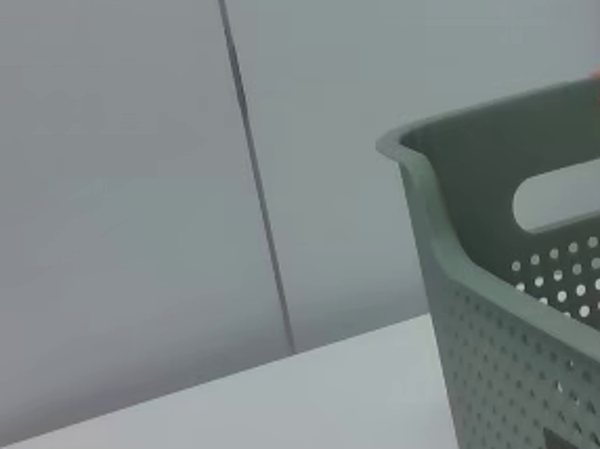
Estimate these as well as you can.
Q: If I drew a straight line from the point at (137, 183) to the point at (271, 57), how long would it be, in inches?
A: Looks like 4.9 in.
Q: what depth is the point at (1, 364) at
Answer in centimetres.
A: Approximately 85.0 cm.
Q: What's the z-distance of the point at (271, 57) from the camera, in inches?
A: The camera is 33.9 in from the point at (271, 57).
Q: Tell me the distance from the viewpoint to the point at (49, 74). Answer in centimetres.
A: Roughly 81.7 cm from the viewpoint.
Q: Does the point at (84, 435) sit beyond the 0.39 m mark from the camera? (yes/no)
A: yes
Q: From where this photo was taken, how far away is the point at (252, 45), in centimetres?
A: It's roughly 85.4 cm from the lens.
